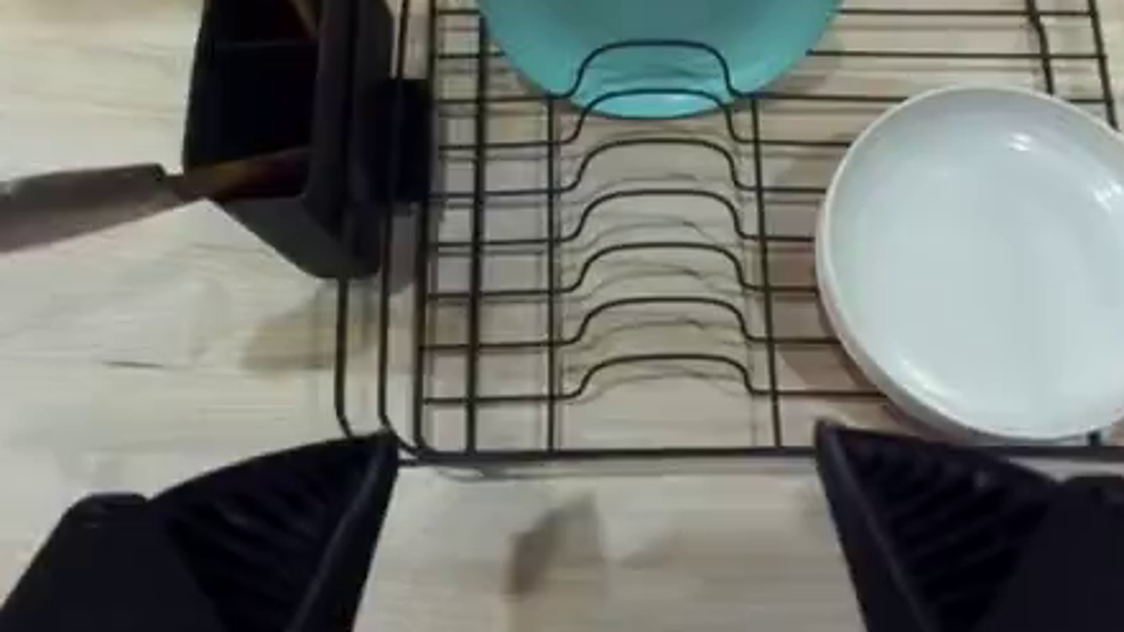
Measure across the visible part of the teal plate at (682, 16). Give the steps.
Actual size ≈ 17.1 cm
Edge pixels: (485, 16), (832, 16)
Apparent size = 832 − 485 = 347 px
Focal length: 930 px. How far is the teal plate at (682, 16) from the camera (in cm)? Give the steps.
Depth = focal length × actual size ÷ apparent size = 930 × 17.1 ÷ 347 = 45.8 cm
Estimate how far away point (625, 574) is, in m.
0.449
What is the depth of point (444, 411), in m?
0.468
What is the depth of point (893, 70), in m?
0.520
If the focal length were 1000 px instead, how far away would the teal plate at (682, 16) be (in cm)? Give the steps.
Depth = focal length × actual size ÷ apparent size = 1000 × 17.1 ÷ 347 = 49.3 cm
